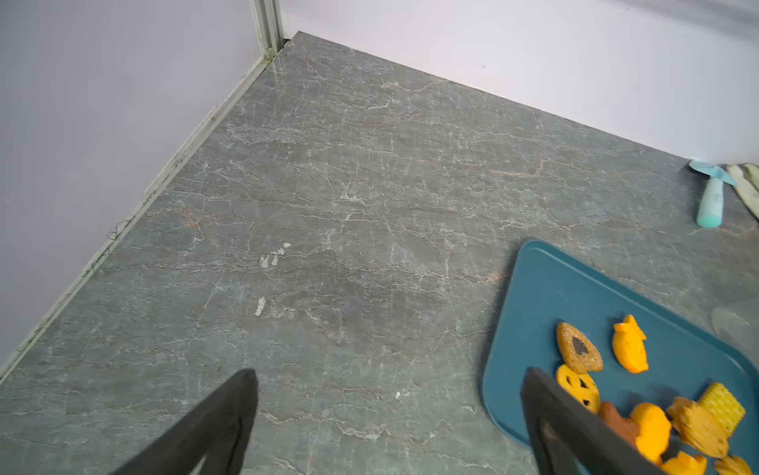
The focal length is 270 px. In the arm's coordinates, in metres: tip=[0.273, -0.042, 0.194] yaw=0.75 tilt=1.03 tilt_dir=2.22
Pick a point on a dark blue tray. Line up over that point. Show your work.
Dark blue tray: pixel (557, 289)
Where the gripper would land: (348, 400)
Offset right in the picture ≈ 0.248 m
Offset up in the picture ≈ 0.111 m
Picture right, in the arm's axes = (cos(yaw), sin(yaw)) = (cos(0.75), sin(0.75)) = (0.732, 0.682)
Picture up, in the arm's axes = (-sin(yaw), cos(yaw)) = (-0.682, 0.732)
Move = offset right × picture right + offset up × picture up = 0.248 × (0.732, 0.682) + 0.111 × (-0.682, 0.732) = (0.106, 0.250) m
New position = tip + move = (0.273, -0.042) + (0.106, 0.250) = (0.379, 0.208) m
Length of the move = √(0.106² + 0.250²) = 0.272 m
Lined up before moving (within 0.02 m)? 0.272 ≥ 0.02, so no
